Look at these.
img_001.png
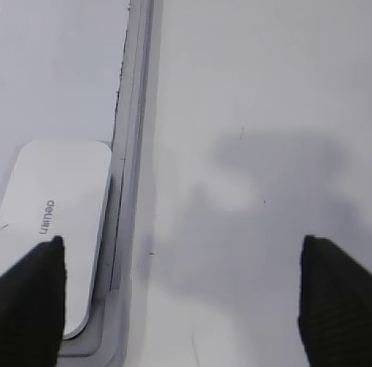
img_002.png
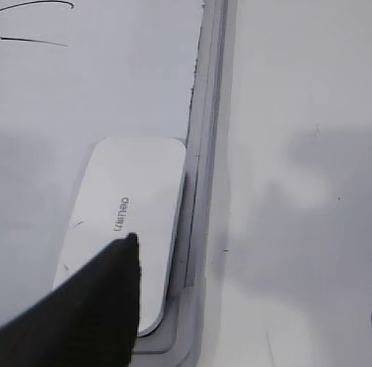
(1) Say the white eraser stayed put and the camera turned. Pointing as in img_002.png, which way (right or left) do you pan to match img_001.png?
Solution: right
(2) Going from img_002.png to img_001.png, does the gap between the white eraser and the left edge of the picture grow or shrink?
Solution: shrink
